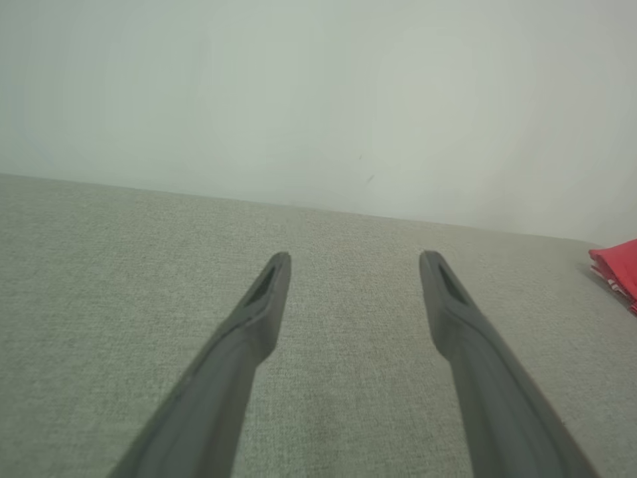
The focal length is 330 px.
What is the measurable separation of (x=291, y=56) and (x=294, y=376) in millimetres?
402

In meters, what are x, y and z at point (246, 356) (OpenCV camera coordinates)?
(-0.017, 0.028, 0.076)

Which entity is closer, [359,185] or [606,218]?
[359,185]

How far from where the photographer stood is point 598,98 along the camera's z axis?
0.507 meters

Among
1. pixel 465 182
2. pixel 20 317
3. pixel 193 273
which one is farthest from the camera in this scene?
pixel 465 182

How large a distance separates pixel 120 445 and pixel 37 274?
0.125m

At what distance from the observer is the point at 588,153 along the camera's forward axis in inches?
22.00

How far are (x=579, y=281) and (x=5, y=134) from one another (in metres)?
0.716

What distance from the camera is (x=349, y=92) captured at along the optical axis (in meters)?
0.455

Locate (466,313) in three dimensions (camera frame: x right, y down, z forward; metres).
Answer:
(0.036, 0.018, 0.073)

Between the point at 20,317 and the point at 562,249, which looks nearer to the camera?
the point at 20,317

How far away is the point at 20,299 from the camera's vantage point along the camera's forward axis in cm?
17.8

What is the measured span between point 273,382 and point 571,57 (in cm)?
64.1

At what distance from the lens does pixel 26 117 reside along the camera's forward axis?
0.412 metres

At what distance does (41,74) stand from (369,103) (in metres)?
0.405

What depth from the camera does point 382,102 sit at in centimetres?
46.7

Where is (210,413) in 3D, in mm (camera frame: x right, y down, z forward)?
(-21, 34, 62)

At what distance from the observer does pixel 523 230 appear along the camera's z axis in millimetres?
634

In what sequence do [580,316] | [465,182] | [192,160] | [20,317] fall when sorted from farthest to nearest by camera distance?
[465,182], [192,160], [580,316], [20,317]

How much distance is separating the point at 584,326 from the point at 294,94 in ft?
1.413

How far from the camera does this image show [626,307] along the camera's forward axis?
302 mm

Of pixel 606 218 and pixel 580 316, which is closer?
pixel 580 316

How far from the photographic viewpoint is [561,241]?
46.0cm
